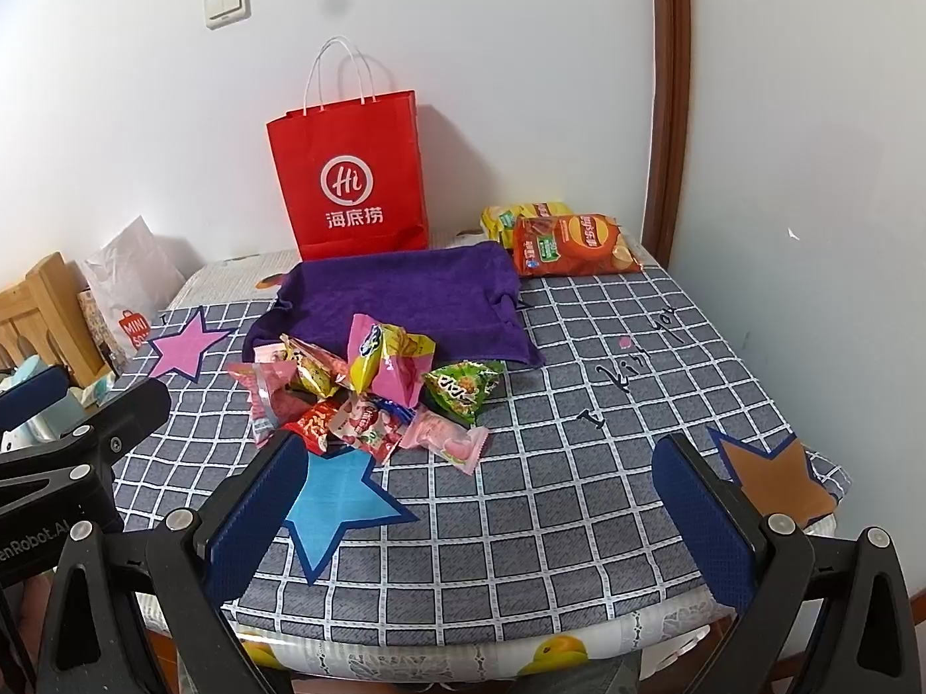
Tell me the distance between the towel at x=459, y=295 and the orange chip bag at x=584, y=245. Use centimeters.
20.8
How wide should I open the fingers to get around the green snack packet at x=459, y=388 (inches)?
2.1
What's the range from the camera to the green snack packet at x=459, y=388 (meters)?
0.394
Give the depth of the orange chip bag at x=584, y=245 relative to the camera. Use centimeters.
60.6
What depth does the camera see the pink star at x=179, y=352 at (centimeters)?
50.4
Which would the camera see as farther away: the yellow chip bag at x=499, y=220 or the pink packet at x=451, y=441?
yellow chip bag
